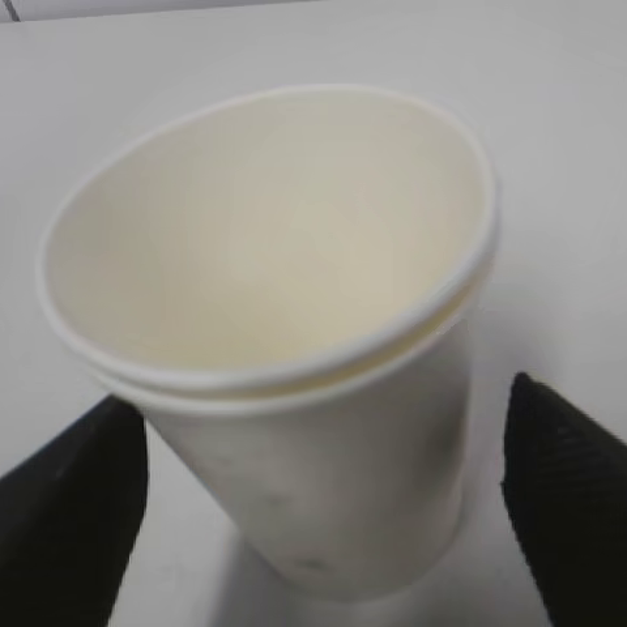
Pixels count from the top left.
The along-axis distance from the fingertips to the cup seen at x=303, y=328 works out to 24 millimetres.
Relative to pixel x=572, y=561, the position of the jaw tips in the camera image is higher.
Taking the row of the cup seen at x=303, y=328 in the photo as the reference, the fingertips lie below it.
